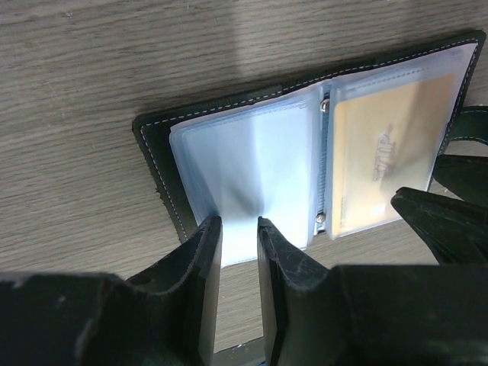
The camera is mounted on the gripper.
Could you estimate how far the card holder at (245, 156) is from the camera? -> 127 millimetres
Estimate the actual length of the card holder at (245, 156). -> 151 millimetres
